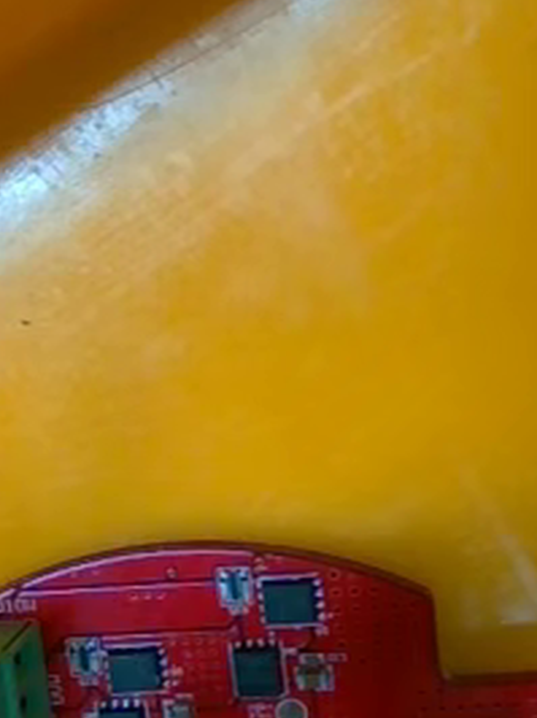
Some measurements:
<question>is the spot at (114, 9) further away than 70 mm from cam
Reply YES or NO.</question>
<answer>YES</answer>
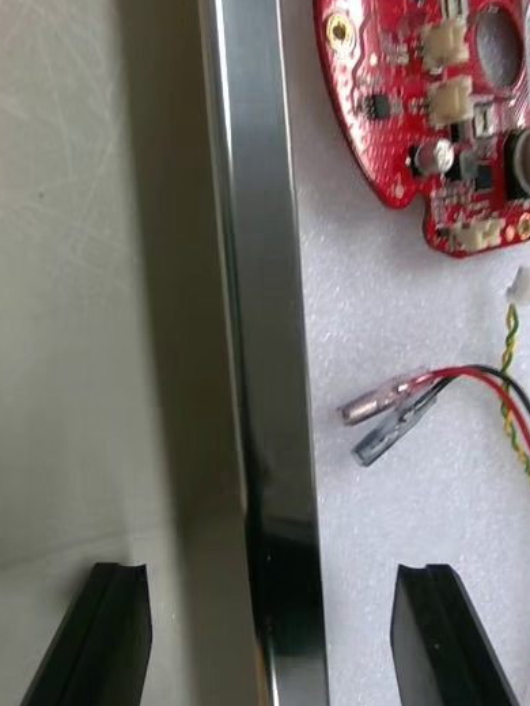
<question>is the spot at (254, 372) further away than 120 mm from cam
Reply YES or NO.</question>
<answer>NO</answer>
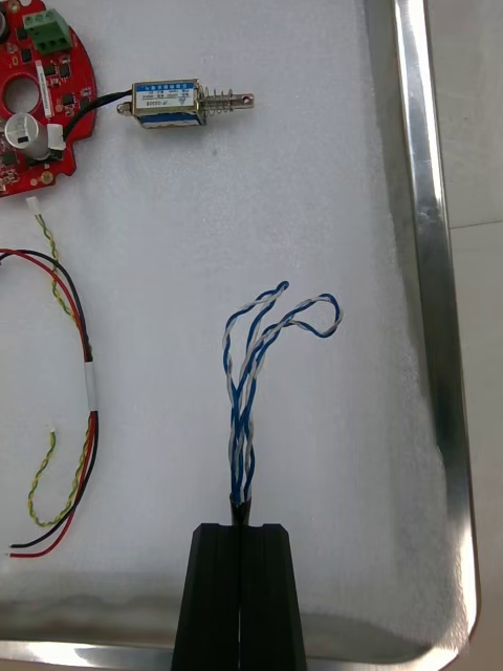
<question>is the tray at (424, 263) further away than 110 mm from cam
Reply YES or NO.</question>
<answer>YES</answer>
